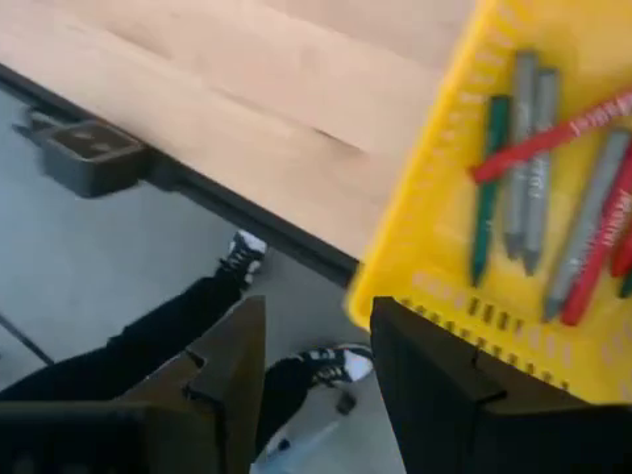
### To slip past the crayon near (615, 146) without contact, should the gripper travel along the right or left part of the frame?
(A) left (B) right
A

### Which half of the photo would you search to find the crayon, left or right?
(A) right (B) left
A

